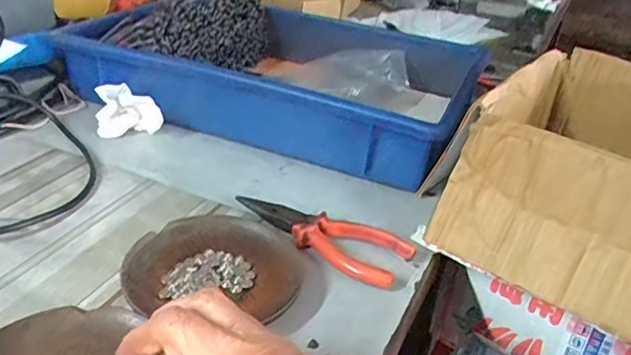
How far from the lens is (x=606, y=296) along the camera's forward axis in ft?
1.17

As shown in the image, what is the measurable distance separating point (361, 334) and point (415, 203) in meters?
0.18

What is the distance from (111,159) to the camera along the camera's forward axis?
0.50m

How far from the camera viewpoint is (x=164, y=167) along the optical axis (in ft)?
1.64

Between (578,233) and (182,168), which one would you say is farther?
(182,168)

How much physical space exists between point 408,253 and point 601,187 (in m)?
0.14

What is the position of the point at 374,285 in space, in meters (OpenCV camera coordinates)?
(0.041, 0.075, 0.378)

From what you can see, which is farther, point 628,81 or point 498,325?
point 628,81

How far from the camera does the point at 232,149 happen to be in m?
0.55

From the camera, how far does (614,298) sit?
0.35m

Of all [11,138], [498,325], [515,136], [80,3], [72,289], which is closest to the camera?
[72,289]

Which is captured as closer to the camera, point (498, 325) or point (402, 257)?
point (402, 257)

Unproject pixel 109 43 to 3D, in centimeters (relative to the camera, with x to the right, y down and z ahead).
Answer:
(-20.7, -13.5, 55.2)

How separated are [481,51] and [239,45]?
299 millimetres

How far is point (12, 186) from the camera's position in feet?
1.46

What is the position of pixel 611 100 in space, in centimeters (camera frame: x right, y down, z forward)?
(32.2, -8.4, 59.6)

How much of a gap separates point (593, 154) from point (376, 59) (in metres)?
0.35

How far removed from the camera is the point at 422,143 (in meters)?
0.46

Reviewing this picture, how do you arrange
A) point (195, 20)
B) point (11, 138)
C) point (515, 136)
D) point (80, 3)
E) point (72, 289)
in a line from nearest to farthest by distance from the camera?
point (72, 289), point (515, 136), point (11, 138), point (195, 20), point (80, 3)

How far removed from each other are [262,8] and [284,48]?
6.5cm

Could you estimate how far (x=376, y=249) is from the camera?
1.357 feet

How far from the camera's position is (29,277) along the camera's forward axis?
0.36 meters

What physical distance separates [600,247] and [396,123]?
0.18m
